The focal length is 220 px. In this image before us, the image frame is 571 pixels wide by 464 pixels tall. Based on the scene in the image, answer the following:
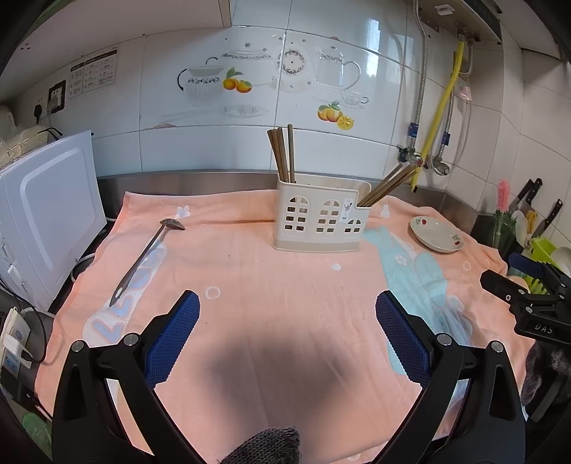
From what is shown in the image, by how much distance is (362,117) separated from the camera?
487 millimetres

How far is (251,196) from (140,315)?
0.349 m

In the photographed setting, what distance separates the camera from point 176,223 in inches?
16.68

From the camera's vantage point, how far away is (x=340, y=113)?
473mm

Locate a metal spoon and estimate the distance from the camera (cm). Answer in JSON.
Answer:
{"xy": [143, 258], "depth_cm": 33.7}

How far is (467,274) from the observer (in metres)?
0.415

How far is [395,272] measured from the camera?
41.6 centimetres

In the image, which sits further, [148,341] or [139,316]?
[139,316]

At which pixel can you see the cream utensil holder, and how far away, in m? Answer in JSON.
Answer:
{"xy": [317, 221], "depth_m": 0.415}

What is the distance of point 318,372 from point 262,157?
1.491 ft

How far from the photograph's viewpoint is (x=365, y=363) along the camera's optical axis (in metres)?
0.242

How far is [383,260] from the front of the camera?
0.451 metres

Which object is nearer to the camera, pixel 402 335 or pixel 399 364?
pixel 402 335

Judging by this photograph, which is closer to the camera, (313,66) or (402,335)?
(402,335)

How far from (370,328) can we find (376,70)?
1.910 feet

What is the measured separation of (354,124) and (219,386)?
594 mm

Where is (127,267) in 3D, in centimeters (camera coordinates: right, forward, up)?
(-28.5, 31.0, -6.6)

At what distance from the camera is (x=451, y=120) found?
51.0cm

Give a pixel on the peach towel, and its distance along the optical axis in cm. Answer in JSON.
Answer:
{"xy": [271, 271], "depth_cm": 38.6}

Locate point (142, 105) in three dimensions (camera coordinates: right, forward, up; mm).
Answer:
(-334, 361, 289)
